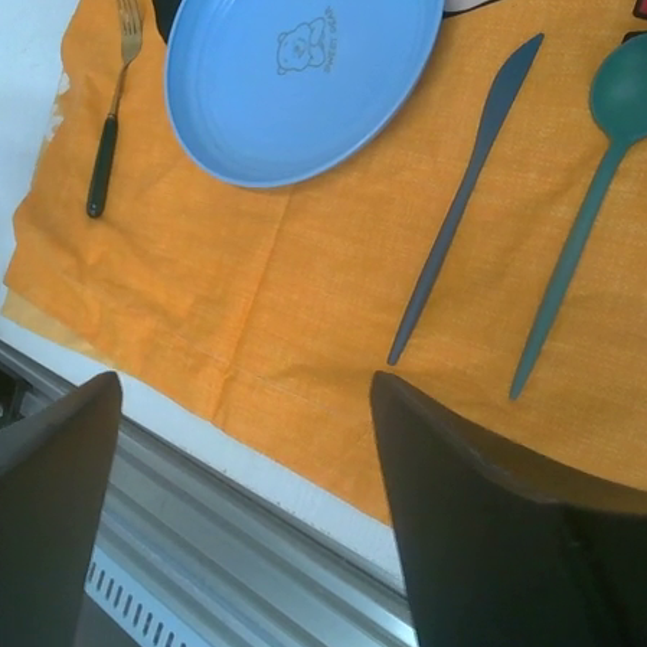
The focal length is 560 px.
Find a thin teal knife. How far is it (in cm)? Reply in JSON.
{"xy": [515, 68], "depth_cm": 29.4}
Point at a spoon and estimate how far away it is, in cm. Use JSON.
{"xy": [646, 81], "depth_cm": 24.9}
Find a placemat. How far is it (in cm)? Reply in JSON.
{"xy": [252, 304], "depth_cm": 37.3}
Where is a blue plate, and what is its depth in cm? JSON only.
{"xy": [297, 56], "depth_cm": 37.3}
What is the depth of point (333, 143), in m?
0.348
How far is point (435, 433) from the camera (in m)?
0.097
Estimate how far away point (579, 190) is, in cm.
27.0
